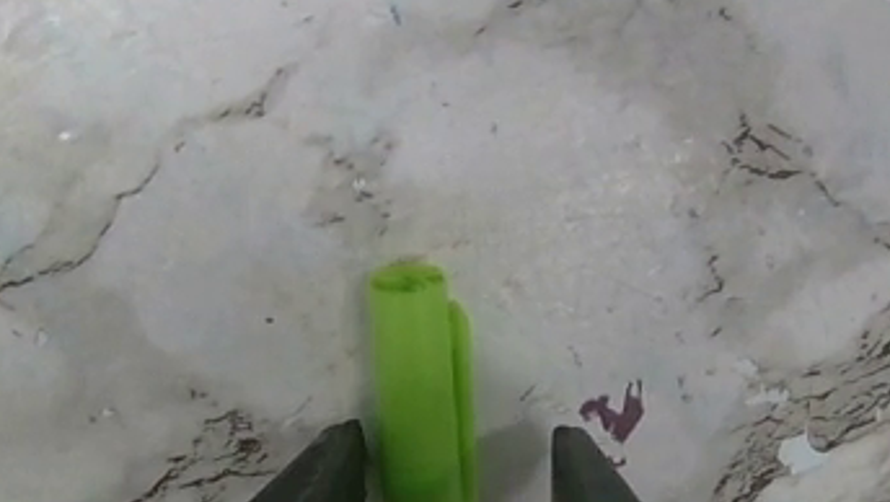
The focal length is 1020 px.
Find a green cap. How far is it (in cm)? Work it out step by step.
Position in the image: (423, 332)
Edge pixels: (377, 413), (470, 407)
Size in the image = √((470 − 377)² + (413 − 407)²) = 93 px
Real size ≈ 1.4 cm
Depth = focal length × real size ÷ size in the image = 1020 × 1.4 ÷ 93 = 15.4 cm
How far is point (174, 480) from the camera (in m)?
0.148
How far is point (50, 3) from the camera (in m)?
0.128
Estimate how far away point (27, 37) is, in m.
0.129
